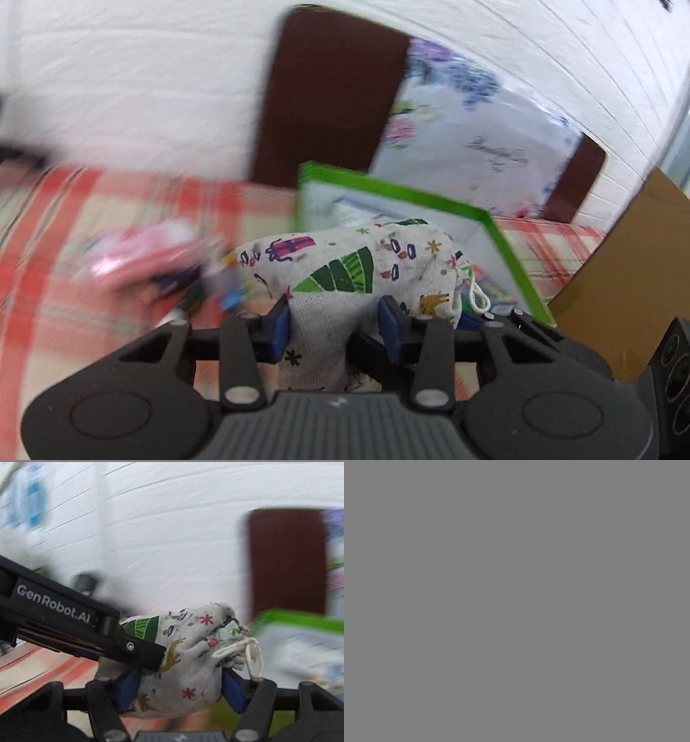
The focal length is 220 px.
Please compare pixel (x=253, y=497) and pixel (x=143, y=466) and say which is nearer to the camera.
pixel (x=253, y=497)

Can you tell how far pixel (x=134, y=575) is from the camera? Measure in centimeters.
58.3 cm

is pixel (x=342, y=562) closer than 23 cm to the camera
Reply YES or NO.
NO

40 cm — is pixel (x=321, y=648) closer than that to the camera? Reply YES or NO.
YES

the depth at pixel (x=262, y=488)? Measure in centimeters.
36.8 cm

how far pixel (x=108, y=580) from pixel (x=342, y=562)
Measure in centimeters.
58.3 cm

Where along the depth axis is pixel (x=108, y=580), counting from the camera? Measure in centimeters.
63.7 cm

